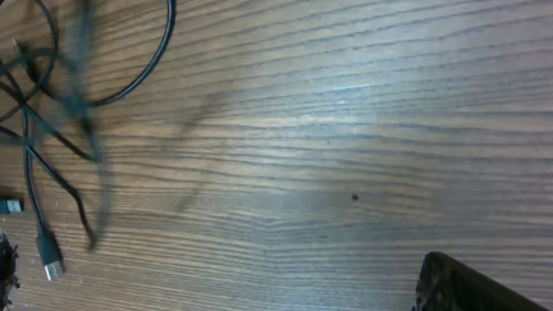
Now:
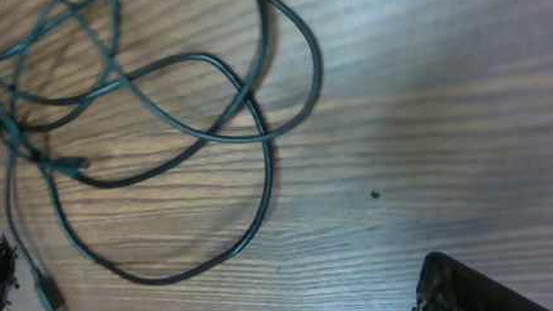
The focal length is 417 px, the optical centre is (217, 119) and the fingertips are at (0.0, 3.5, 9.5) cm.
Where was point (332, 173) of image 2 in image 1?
[323, 175]
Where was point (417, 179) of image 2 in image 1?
[391, 188]
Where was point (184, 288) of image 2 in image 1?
[178, 262]
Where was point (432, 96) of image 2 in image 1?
[410, 123]
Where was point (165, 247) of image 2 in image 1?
[168, 223]
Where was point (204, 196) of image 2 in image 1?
[212, 181]
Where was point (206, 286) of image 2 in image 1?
[198, 261]
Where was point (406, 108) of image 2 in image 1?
[389, 130]
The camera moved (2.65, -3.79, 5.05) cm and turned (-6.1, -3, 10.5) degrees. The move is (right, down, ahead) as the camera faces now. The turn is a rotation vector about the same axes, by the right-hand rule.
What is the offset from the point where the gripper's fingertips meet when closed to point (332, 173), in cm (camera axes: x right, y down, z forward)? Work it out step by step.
Match in image 1: (323, 175)
Lens distortion: small
With the camera's turn undone = (323, 175) rotated by (6.1, 3, -10.5) degrees = (350, 109)
Disparity in y = 109 − 173 = -64 px
Pixels from centre = 109 − 119 = -10 px
Depth = (focal length × move down − pixels from centre × move ahead) ÷ disparity = (417 × (-3.79) − (-10) × 5.05) ÷ (-64) = (-1580.43 − (-50.5)) ÷ (-64) = -1529.93 ÷ (-64) = 23.9 cm
Right of the camera = (x − centre x) × depth ÷ focal length = (332 − 217) × 23.9 ÷ 417 = 6.6 cm
Down from the camera = (y − centre y) × depth ÷ focal length = (173 − 119) × 23.9 ÷ 417 = 3.1 cm
Offset = (right, down, depth) − fingertips = (6.6, 3.1, 23.9) − (0.0, 3.5, 9.5) = (6.6, -0.4, 14.4) cm
Between the fingers? no
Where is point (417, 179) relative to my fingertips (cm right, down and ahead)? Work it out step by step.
Match in image 1: (391, 188)
Lens distortion: small
With the camera's turn undone = (391, 188) rotated by (6.1, 3, -10.5) degrees = (421, 109)
Disparity in y = 109 − 179 = -70 px
Pixels from centre = 109 − 119 = -10 px
Depth = (focal length × move down − pixels from centre × move ahead) ÷ disparity = (417 × (-3.79) − (-10) × 5.05) ÷ (-70) = (-1580.43 − (-50.5)) ÷ (-70) = -1529.93 ÷ (-70) = 21.9 cm
Right of the camera = (x − centre x) × depth ÷ focal length = (417 − 217) × 21.9 ÷ 417 = 10.5 cm
Down from the camera = (y − centre y) × depth ÷ focal length = (179 − 119) × 21.9 ÷ 417 = 3.2 cm
Offset = (right, down, depth) − fingertips = (10.5, 3.2, 21.9) − (0.0, 3.5, 9.5) = (10.5, -0.3, 12.4) cm
Between the fingers? no
